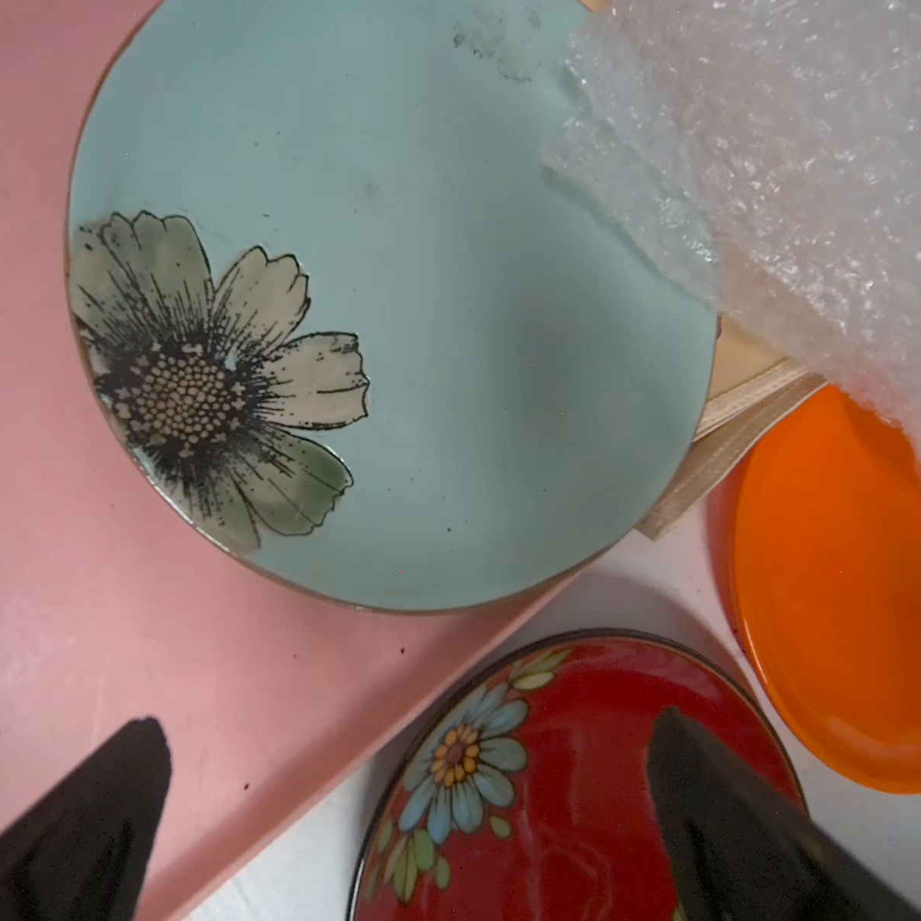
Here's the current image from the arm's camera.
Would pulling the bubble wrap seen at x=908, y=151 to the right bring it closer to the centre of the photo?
no
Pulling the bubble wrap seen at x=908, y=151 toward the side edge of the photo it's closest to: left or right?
right
